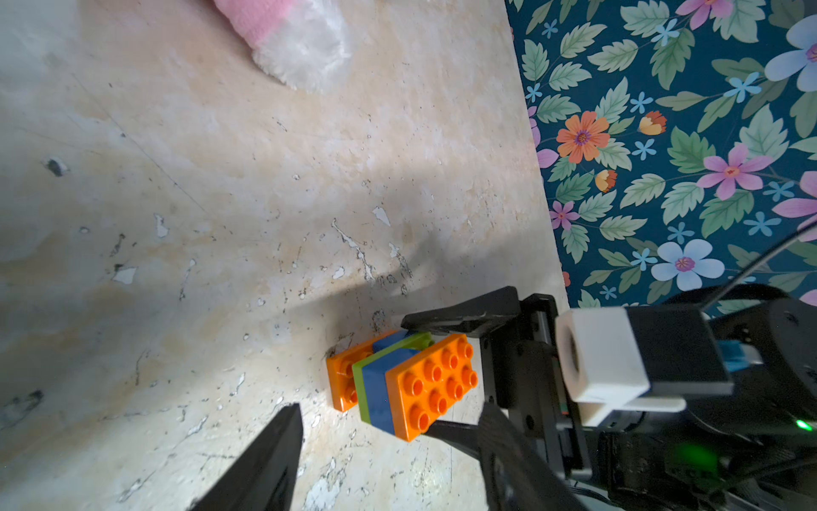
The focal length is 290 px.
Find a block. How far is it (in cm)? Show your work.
Pixel: (429, 382)
Edges: (414, 357), (445, 411)
Apparent span = √((445 − 414)² + (411 − 357)²) = 62 px
Actual span ≈ 3.3 cm
Depth = focal length × actual span / apparent span = 290 × 3.3 / 62 = 15.4 cm
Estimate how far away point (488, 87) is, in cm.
44.0
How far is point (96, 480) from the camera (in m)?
0.111
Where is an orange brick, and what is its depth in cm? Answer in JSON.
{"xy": [338, 364], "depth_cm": 18.1}
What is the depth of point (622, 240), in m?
0.582
